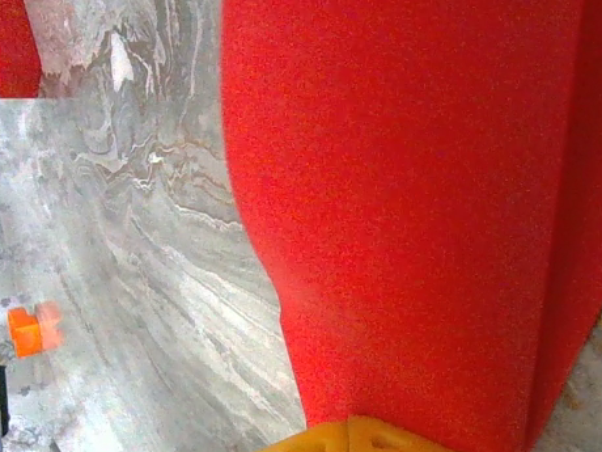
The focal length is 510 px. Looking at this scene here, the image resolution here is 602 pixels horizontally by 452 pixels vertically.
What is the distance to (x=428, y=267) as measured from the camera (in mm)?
71

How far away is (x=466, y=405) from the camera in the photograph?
0.070 meters

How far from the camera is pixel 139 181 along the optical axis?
0.589 ft

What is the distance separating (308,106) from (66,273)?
0.289 m

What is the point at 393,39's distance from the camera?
0.069 metres

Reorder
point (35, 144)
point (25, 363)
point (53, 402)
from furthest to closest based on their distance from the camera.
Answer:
point (25, 363), point (53, 402), point (35, 144)

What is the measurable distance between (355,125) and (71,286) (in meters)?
0.290

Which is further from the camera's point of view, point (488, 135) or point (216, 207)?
point (216, 207)

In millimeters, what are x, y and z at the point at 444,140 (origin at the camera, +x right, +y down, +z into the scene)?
(19, -11, 65)

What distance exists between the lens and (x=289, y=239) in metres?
0.099

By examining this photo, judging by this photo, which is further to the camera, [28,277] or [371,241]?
[28,277]

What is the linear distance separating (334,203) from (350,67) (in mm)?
22

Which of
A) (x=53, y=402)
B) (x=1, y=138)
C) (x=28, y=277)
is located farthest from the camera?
(x=53, y=402)

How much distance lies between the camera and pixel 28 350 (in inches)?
20.18

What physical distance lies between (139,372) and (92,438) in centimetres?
18.9

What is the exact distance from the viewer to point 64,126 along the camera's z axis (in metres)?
0.258

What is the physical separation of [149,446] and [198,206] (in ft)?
0.483

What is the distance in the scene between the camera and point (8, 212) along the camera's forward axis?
0.524m

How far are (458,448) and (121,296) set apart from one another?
0.609 feet

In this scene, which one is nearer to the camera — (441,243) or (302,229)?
(441,243)

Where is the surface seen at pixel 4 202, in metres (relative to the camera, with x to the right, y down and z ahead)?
(-0.296, -0.023, 0.537)

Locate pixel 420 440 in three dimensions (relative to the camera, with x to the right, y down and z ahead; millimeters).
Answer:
(19, 34, 79)

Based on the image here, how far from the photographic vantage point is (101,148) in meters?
0.211
